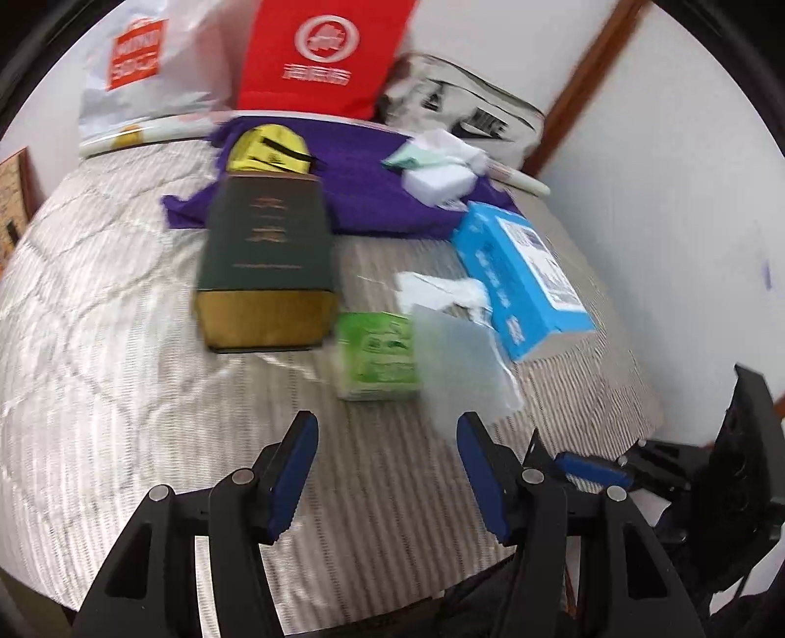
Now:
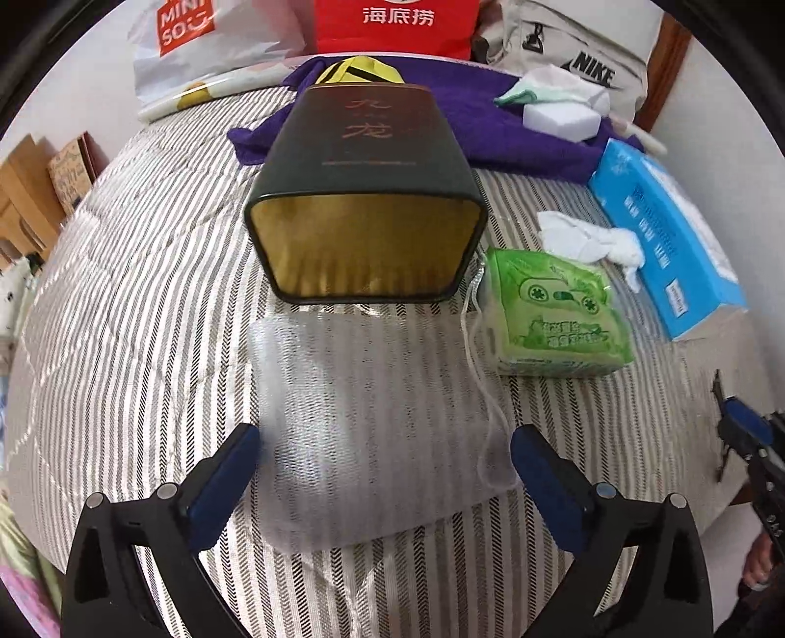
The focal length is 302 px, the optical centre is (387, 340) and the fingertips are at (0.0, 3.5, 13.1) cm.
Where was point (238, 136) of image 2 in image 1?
[171, 205]
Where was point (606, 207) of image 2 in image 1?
[463, 259]
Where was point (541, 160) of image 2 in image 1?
[408, 226]
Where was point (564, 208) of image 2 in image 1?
[425, 265]
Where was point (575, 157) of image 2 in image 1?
[438, 220]
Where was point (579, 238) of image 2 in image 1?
[431, 290]
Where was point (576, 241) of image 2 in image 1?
[428, 293]
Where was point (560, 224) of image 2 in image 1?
[415, 281]
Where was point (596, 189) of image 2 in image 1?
[457, 243]
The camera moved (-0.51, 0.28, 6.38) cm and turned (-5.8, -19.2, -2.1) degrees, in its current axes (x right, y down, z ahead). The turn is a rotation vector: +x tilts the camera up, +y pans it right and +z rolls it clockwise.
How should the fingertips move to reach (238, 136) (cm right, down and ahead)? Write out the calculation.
In image 1: (171, 205)
Lens distortion: too large to triangulate
Estimated depth ≈ 15.6 cm
Right of the camera ≈ -10.4 cm
Down from the camera ≈ -14.3 cm
Offset = (right, down, depth) - fingertips = (-10.4, -14.3, 15.6) - (0.0, 3.5, 13.1) = (-10.4, -17.8, 2.5) cm
Is that point where the fingertips would close? no
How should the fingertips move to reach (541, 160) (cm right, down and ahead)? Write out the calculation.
In image 1: (408, 226)
Lens distortion: too large to triangulate
Estimated depth ≈ 17.7 cm
Right of the camera ≈ 11.7 cm
Down from the camera ≈ -13.7 cm
Offset = (right, down, depth) - fingertips = (11.7, -13.7, 17.7) - (0.0, 3.5, 13.1) = (11.7, -17.2, 4.6) cm
Is that point where the fingertips would close? no
